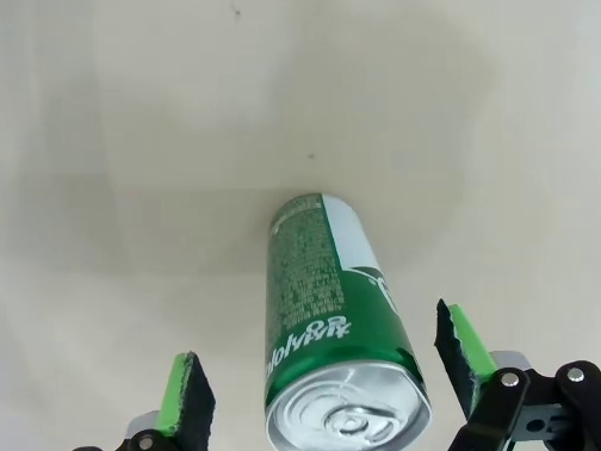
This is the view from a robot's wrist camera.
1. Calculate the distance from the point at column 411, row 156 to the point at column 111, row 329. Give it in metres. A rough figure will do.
0.21 m
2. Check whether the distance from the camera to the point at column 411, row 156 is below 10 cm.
nope
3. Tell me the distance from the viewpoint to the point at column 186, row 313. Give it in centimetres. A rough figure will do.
26 cm
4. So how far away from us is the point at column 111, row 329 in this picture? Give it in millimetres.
259 mm
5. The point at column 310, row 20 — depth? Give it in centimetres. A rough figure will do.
19 cm
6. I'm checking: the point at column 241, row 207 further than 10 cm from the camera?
yep
